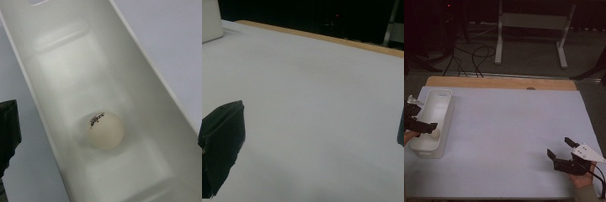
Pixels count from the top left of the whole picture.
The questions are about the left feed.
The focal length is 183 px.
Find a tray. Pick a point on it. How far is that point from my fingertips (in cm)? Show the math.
Where the fingertips would meet: pixel (108, 113), depth ≈ 11.4 cm
Tray: pixel (149, 76), depth ≈ 15.1 cm
Ahead = object depth - fingertip depth = 15.1 - 11.4 = 3.7 cm
Right of the fingertips ≈ 3.7 cm
Down from the fingertips ≈ -2.8 cm
Straight-line distance = √(ahead² + right² + down²) = √(3.7² + 3.7² + (-2.8)²) = 5.9 cm
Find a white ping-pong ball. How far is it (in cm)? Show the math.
Pixel: (106, 129)
Opposite edges: (105, 112), (105, 149)
Apparent span = 149 - 112 = 37 px
True span ≈ 3.8 cm
Depth = focal length · true span / apparent span = 183 · 3.8 / 37 = 18.8 cm
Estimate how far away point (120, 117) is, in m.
0.223
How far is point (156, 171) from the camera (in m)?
0.203
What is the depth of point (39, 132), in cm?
22.7
